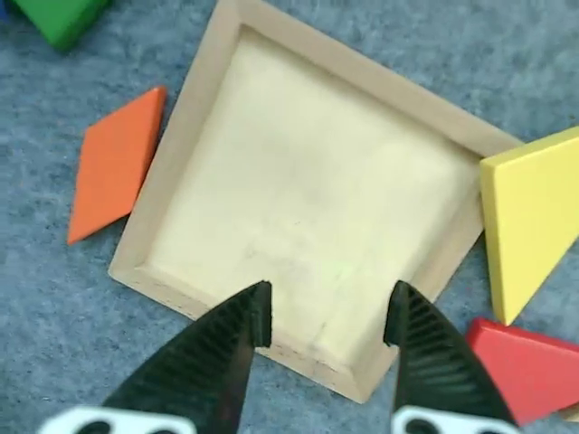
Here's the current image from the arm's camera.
Q: Estimate the real-world distance between the yellow triangle near (534, 218) and the point at (219, 126).
A: 0.121 m
Q: Which is farther away in this picture, the yellow triangle near (534, 218) or the point at (61, 259)?
A: The point at (61, 259)
Q: Camera distance of the point at (273, 370)?
A: 0.186 m
Q: How far are the point at (273, 370) and the point at (444, 73) from each other?
A: 0.143 m
Q: Quick check: how far is the point at (219, 166) from the point at (248, 206)?
A: 0.020 m
Q: please estimate depth for the point at (444, 73)
A: 0.149 m
Q: What depth would a depth sensor at the camera report for the point at (219, 166)?
A: 0.164 m
